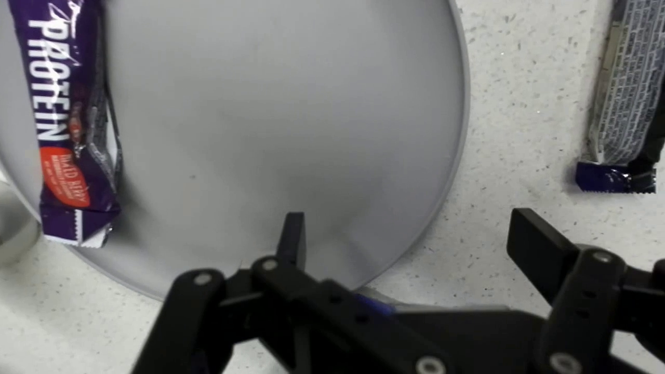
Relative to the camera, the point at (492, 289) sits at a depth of 261 mm.
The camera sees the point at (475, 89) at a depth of 208 mm.
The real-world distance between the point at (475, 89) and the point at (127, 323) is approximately 293 mm.
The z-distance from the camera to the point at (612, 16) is 190 mm.
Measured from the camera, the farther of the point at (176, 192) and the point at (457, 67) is the point at (176, 192).
